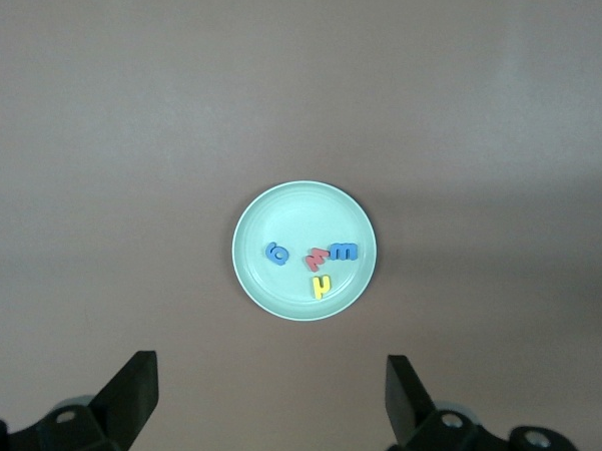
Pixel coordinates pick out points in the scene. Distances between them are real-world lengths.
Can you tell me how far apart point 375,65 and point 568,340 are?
50.0 cm

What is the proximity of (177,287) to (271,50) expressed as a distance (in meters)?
0.360

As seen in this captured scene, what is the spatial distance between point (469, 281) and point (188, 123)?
462 millimetres

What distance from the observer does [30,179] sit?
0.546m

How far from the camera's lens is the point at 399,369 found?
0.136 m

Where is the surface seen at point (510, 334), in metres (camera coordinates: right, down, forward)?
(0.317, 0.164, 0.586)

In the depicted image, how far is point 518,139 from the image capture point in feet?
1.765

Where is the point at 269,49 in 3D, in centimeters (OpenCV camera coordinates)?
(-4.2, -23.6, 51.8)

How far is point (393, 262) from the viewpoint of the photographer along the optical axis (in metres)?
0.567

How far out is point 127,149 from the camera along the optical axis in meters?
0.539

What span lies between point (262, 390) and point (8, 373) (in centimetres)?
39.8

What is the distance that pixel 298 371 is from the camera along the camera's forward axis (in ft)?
1.954

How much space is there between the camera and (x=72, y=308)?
578 millimetres

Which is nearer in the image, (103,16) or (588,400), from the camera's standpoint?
(103,16)

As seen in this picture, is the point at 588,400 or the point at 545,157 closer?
the point at 545,157

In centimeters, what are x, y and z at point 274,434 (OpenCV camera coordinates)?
(-4.1, 33.3, 61.4)

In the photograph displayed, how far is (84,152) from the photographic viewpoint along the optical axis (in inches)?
21.26

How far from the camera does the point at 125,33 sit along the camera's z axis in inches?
20.25

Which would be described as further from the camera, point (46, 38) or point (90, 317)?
point (90, 317)

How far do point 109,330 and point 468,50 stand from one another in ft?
2.139

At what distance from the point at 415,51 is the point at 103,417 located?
542mm
